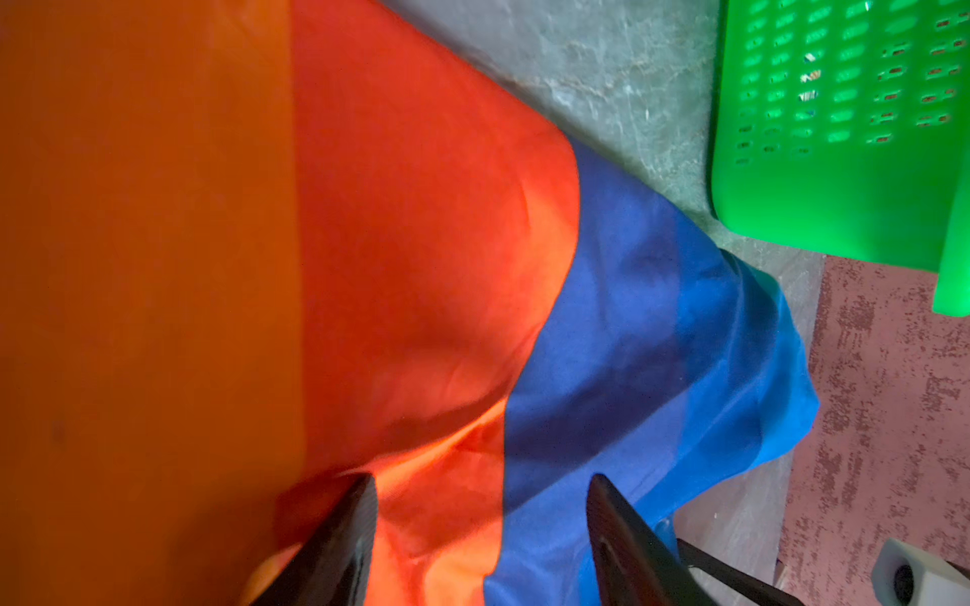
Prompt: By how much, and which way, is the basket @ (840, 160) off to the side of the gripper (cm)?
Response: 15.4 cm right.

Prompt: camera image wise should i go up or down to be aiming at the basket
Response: Up.

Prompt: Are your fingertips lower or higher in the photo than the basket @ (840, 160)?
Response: Lower.

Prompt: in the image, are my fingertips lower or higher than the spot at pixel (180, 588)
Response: Higher.

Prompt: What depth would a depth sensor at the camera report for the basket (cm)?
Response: 14.4 cm.

